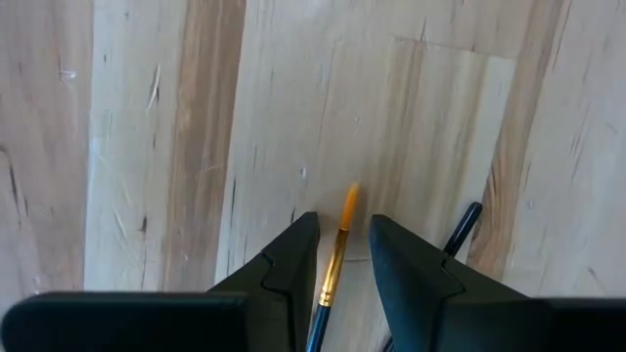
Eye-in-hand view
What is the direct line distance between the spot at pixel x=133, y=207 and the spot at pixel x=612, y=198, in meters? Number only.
0.164
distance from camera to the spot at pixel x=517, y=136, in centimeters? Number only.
10.4
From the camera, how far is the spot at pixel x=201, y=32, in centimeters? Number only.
9.4
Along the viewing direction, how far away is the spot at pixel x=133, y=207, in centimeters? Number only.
10.3
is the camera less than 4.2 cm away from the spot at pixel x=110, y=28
no
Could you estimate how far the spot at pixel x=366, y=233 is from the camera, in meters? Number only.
0.109
